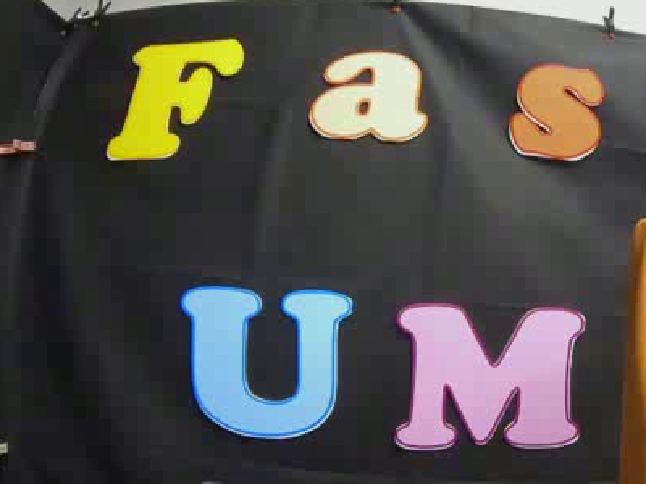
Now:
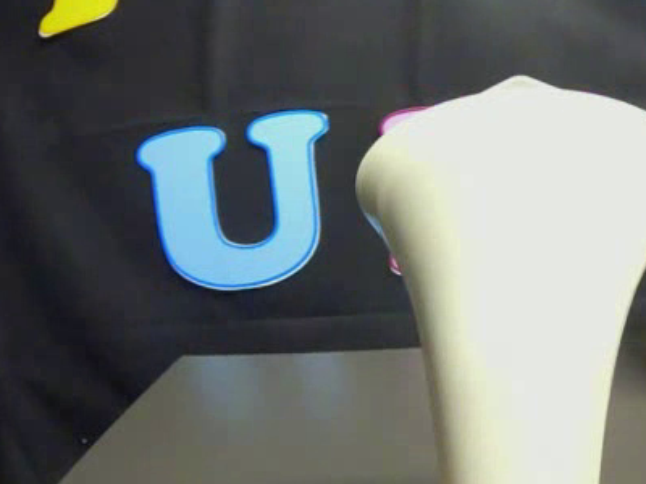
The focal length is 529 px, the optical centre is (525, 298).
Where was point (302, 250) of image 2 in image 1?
[317, 415]
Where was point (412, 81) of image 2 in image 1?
[428, 273]
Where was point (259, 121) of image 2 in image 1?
[293, 295]
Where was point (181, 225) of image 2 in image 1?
[213, 372]
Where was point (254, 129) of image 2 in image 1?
[288, 301]
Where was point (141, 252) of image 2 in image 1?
[174, 384]
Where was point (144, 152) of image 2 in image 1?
[188, 299]
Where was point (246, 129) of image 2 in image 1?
[281, 300]
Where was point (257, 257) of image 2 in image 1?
[277, 413]
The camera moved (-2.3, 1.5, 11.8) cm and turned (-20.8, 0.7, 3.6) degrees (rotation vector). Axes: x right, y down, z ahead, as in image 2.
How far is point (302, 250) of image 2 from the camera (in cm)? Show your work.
Same point in image 1: (317, 415)
Lens distortion: too large to triangulate
Estimated depth ≈ 80.5 cm
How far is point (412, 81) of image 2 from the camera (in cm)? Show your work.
Same point in image 1: (428, 273)
Lens distortion: too large to triangulate
Estimated depth ≈ 77.1 cm
